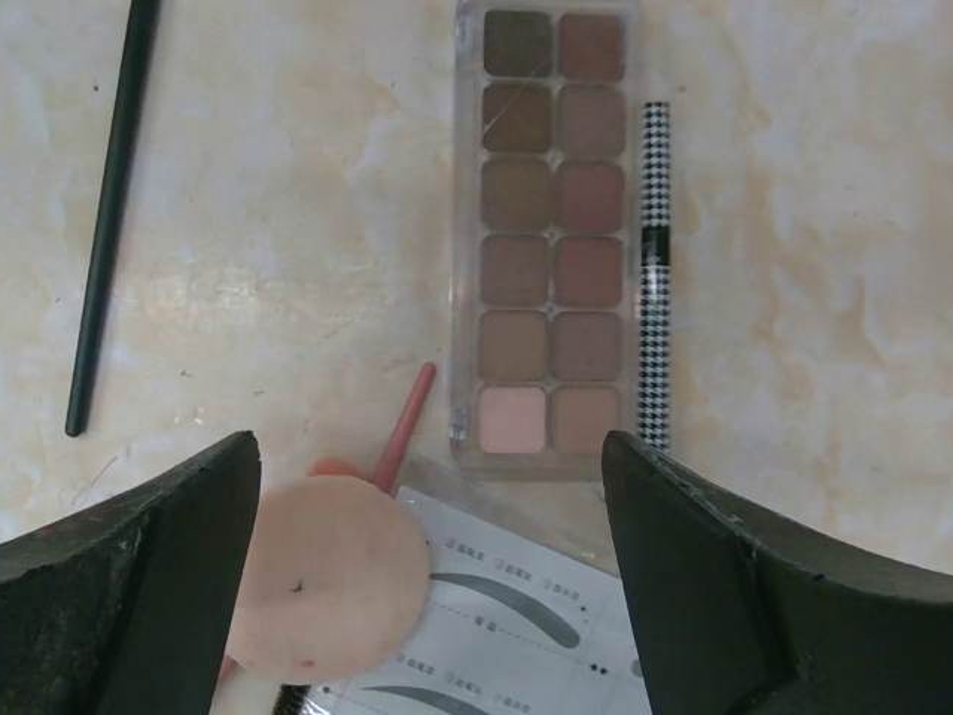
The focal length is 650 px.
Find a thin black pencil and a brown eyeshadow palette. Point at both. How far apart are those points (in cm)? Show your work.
Thin black pencil: pixel (112, 209), depth ≈ 17.7 cm
Brown eyeshadow palette: pixel (547, 219), depth ≈ 18.5 cm
Difference across the image ≈ 12.1 cm
Depth difference = 18.5 − 17.7 = 0.8 cm
Straight-line distance = √(difference across the image² + depth difference²) = √(12.1² + 0.8²) = 12.1 cm
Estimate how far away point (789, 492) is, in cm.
19.3
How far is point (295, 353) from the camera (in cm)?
18.3
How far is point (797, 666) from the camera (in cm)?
7.0
